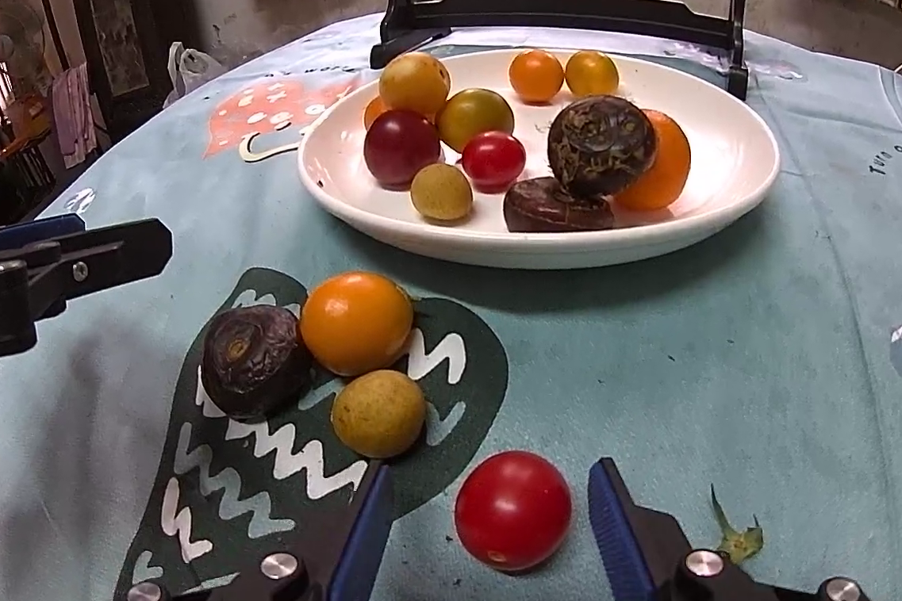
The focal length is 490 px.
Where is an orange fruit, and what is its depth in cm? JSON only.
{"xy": [357, 319], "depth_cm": 15.0}
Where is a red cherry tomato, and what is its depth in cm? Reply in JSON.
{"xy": [493, 158], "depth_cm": 21.0}
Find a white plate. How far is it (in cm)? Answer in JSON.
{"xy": [731, 143], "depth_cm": 23.4}
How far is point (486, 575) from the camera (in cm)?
12.0
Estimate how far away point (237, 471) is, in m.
0.146
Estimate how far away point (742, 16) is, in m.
0.311
